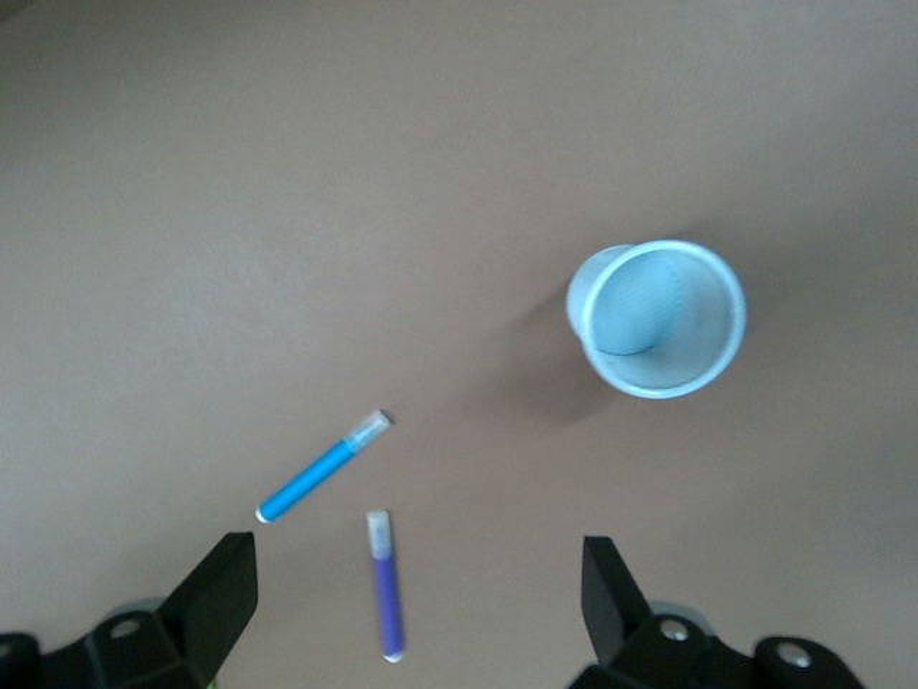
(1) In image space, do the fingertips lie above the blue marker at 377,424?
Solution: No.
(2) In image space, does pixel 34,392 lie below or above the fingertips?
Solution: Above.
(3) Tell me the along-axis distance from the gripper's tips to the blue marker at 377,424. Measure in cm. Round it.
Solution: Approx. 27 centimetres.
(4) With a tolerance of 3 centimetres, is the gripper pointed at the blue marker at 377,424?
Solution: No
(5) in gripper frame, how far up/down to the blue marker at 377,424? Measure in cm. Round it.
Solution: 3 centimetres down.
